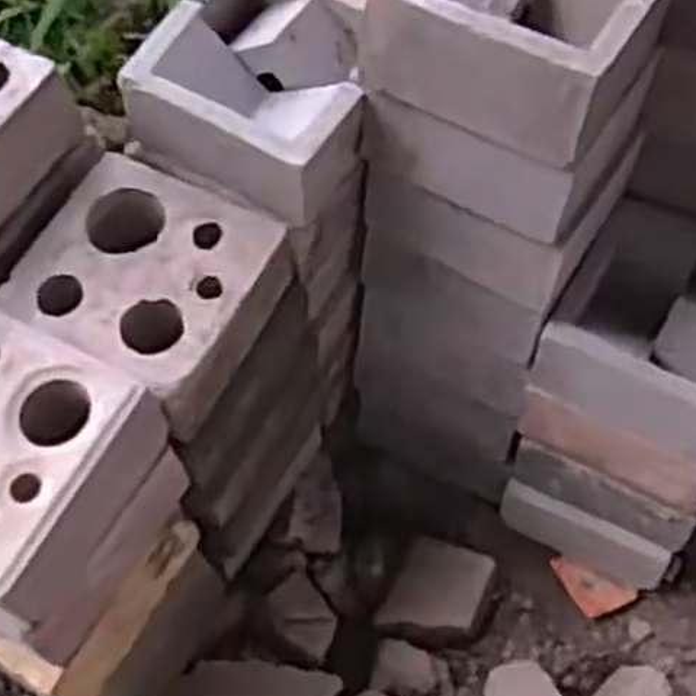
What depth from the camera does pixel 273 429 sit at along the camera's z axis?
1.17 metres

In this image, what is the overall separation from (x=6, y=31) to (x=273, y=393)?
0.92 m

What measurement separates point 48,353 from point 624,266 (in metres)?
0.59

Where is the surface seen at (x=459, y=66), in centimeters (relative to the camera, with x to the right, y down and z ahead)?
(9.0, -22.8, 88.8)

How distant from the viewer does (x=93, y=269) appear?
3.232 feet

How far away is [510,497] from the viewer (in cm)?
135.8

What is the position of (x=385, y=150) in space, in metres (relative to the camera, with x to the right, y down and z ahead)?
(0.034, -0.180, 1.003)

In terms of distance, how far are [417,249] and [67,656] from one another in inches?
19.48

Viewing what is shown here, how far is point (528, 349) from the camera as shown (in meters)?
1.13

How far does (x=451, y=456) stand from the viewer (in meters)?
1.36

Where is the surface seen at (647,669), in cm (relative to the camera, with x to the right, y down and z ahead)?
(33.7, 36.1, 129.9)

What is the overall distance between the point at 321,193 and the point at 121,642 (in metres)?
0.46

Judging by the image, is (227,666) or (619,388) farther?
(227,666)

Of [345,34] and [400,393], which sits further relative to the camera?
[400,393]

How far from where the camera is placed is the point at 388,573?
1.35 metres

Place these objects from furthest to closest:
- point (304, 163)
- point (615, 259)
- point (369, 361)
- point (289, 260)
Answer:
point (369, 361)
point (615, 259)
point (289, 260)
point (304, 163)

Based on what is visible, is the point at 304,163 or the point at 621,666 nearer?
the point at 304,163

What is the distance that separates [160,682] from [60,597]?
1.157 ft

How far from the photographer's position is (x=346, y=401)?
141.1cm

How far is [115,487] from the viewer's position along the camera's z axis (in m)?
0.92

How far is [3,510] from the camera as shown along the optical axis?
0.86 metres

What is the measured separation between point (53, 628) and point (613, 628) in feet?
2.32

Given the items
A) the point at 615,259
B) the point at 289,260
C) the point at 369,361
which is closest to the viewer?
the point at 289,260
